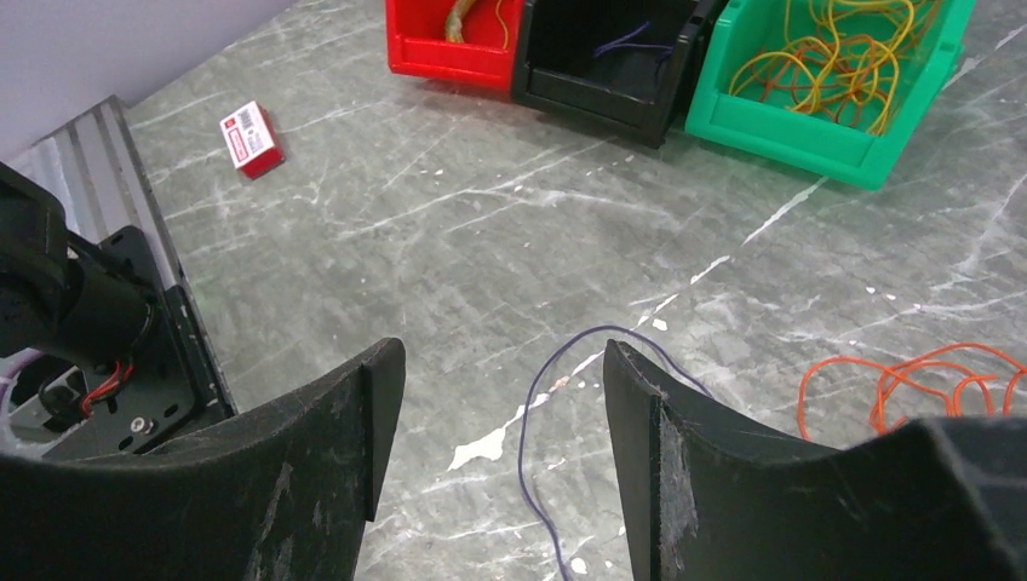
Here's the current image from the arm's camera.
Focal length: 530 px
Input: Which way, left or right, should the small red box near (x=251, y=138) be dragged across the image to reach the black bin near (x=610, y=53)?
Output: right
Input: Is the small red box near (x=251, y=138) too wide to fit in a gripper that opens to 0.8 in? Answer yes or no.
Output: yes
